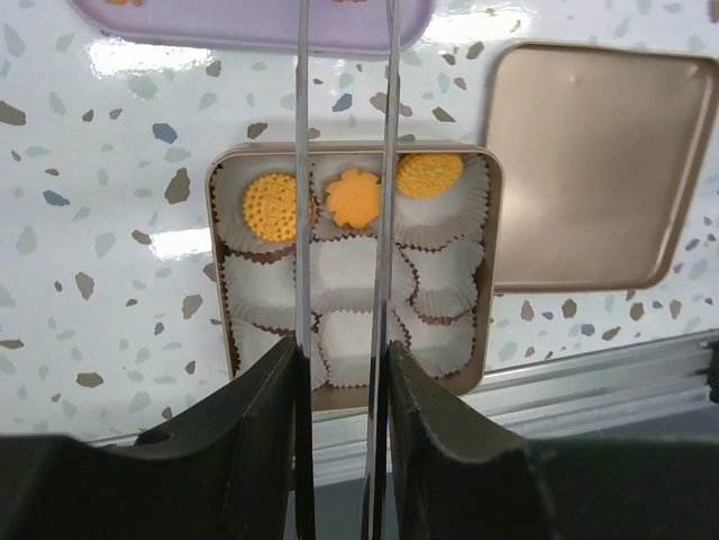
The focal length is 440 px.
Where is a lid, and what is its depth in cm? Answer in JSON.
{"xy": [598, 134], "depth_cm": 33.7}
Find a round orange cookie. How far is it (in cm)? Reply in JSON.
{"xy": [271, 196], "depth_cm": 29.6}
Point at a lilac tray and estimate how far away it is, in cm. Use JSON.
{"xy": [348, 27], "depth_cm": 28.3}
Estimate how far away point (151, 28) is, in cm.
26.5
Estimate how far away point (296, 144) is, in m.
0.282
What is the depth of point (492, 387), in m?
0.404
